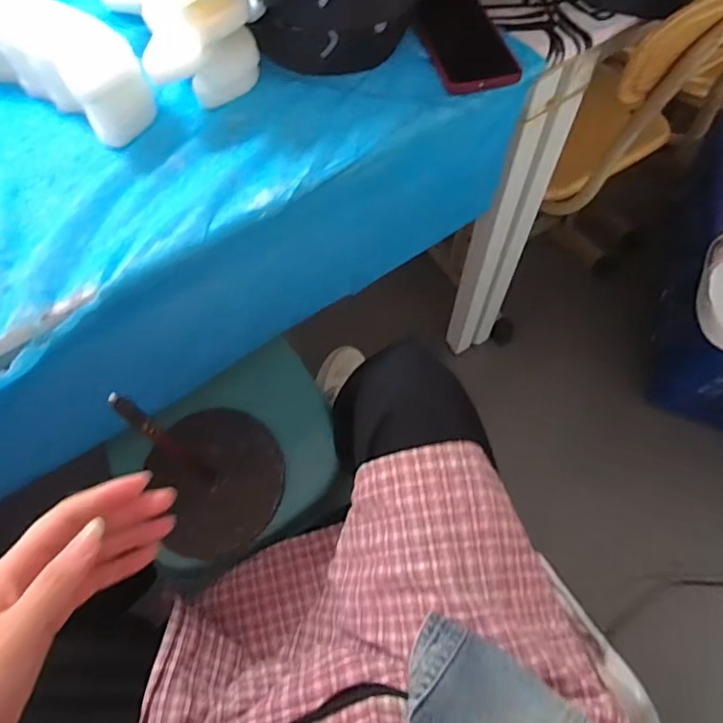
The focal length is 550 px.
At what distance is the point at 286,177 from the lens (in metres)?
0.485

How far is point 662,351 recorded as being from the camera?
3.707 feet

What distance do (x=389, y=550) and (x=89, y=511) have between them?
10.70 inches

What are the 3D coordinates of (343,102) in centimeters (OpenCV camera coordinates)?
(-1.9, -26.2, 52.7)

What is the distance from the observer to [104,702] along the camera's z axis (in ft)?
1.534

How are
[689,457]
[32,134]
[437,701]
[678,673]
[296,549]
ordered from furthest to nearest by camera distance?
[689,457], [678,673], [296,549], [32,134], [437,701]

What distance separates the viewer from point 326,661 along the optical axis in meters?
0.498

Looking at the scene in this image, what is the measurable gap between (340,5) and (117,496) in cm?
44.7

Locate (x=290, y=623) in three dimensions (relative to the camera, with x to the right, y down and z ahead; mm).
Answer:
(-77, 266, 618)

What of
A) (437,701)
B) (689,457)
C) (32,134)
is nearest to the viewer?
(437,701)

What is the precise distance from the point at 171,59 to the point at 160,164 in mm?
94

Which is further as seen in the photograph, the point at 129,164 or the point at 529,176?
the point at 529,176

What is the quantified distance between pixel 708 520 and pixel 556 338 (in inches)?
16.11

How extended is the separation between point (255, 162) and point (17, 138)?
25.1cm

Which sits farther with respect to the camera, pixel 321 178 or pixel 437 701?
pixel 321 178

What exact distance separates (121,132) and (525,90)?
416mm

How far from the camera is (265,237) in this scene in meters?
0.507

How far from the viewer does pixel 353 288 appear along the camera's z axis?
72.4 centimetres

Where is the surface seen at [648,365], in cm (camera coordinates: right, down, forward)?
(56.1, -0.3, 114.6)

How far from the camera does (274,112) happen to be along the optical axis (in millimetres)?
518

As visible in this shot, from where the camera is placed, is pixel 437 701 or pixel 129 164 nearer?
pixel 437 701

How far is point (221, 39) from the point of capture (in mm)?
480

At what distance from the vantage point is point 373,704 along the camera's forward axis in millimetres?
434
